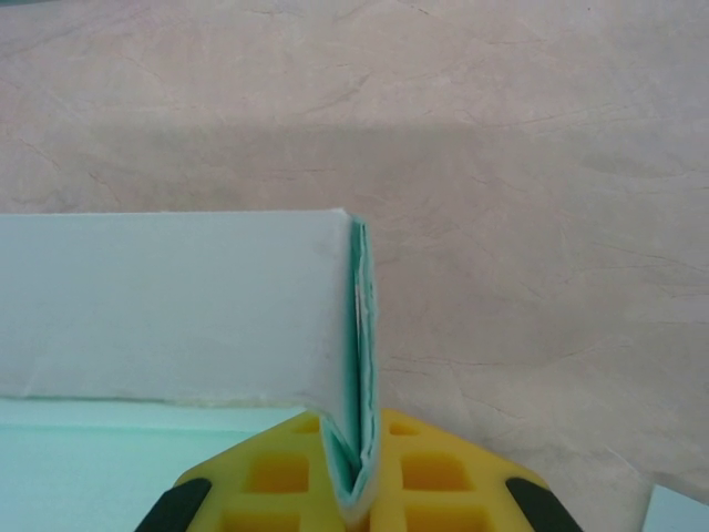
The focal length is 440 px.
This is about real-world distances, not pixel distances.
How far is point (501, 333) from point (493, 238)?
53mm

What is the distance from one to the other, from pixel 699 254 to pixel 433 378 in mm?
142

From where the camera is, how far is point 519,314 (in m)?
0.220

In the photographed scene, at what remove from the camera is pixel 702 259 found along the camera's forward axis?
20.8cm

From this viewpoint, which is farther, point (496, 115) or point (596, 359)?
point (496, 115)

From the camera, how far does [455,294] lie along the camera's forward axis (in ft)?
0.763

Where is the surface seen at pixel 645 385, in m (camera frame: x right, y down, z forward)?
(0.134, 0.053, 0.195)

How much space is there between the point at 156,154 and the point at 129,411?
0.244 meters

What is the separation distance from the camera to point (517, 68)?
277 mm

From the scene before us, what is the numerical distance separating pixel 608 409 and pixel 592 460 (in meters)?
0.024

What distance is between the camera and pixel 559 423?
0.648ft

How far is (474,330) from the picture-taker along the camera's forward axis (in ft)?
0.732

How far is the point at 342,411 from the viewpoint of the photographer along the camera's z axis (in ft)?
0.250

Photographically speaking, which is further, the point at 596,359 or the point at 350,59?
the point at 350,59

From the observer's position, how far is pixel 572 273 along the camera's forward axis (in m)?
0.221

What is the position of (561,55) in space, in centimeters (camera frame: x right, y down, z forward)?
(13.4, -13.3, 27.2)

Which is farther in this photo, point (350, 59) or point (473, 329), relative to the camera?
point (350, 59)

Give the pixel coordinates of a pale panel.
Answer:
[166,305]
